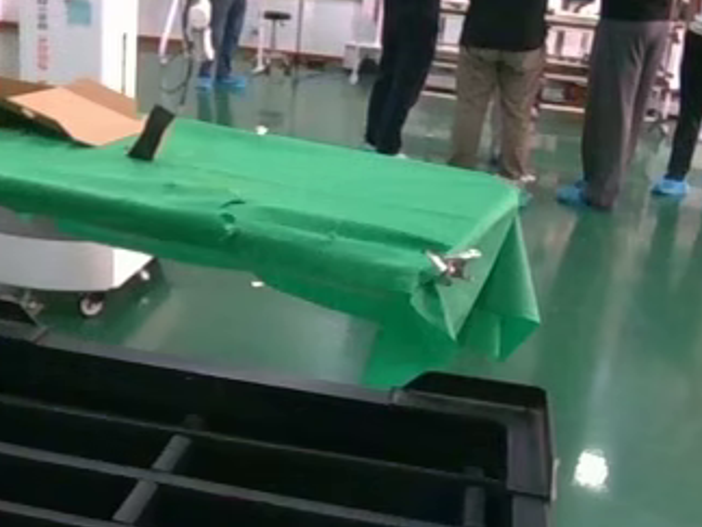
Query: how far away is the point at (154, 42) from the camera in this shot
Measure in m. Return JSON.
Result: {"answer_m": 6.78}
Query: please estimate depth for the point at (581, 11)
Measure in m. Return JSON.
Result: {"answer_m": 5.35}
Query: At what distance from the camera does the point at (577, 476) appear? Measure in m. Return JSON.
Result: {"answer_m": 2.01}
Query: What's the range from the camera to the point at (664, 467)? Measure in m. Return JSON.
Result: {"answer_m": 2.07}
